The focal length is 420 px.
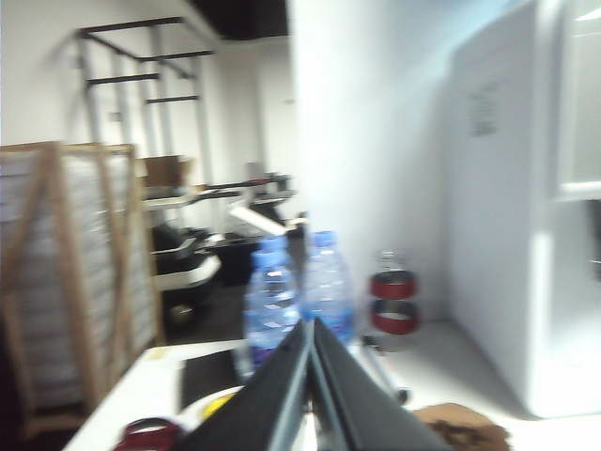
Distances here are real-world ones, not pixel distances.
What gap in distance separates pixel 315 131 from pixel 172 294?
99.73 inches

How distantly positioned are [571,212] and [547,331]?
11.6 cm

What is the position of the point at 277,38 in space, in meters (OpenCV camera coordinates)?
(-0.343, -2.074, 4.695)

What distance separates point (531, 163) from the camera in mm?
387

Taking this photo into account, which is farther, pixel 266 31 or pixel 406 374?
pixel 266 31

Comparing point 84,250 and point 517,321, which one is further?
point 84,250

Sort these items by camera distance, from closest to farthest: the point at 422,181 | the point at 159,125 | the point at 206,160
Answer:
the point at 422,181
the point at 159,125
the point at 206,160

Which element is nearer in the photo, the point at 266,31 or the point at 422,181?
the point at 422,181

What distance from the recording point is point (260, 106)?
15.808 ft

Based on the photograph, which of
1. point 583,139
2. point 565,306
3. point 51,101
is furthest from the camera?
point 51,101

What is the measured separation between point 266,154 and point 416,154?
4393 mm

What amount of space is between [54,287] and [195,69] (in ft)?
10.615

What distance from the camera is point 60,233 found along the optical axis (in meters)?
1.565

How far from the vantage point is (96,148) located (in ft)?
5.939

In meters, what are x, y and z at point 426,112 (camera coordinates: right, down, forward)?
(0.166, -0.161, 0.601)

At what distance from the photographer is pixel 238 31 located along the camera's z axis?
4571 millimetres

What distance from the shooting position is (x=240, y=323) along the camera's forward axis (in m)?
2.600

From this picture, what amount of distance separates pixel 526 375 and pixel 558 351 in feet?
0.166

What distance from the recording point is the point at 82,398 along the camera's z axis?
1569mm

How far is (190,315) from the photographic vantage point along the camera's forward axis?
9.114ft

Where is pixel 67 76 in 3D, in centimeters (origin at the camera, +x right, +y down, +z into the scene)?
(-154.8, -96.4, 274.4)

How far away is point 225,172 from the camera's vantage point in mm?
4721

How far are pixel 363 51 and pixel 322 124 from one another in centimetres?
11.1
